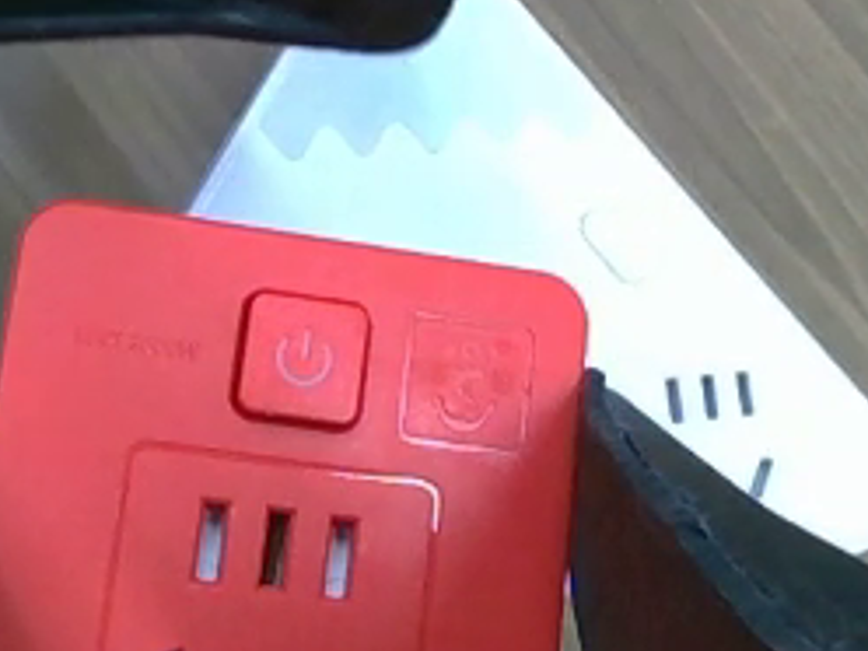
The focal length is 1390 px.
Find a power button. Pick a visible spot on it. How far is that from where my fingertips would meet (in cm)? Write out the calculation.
Where the fingertips would meet: pixel (269, 430), depth: about 14.9 cm
Power button: pixel (299, 372), depth: about 13.7 cm
Ahead = object depth - fingertip depth = 13.7 - 14.9 = -1.2 cm
Right of the fingertips: about 0.3 cm
Down from the fingertips: about -0.7 cm
Straight-line distance = sqrt(ahead^2 + right^2 + down^2) = sqrt((-1.2)^2 + 0.3^2 + (-0.7)^2) = 1.4 cm
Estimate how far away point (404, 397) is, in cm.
13.9
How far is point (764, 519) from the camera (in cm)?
10.5
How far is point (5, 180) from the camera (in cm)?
26.5
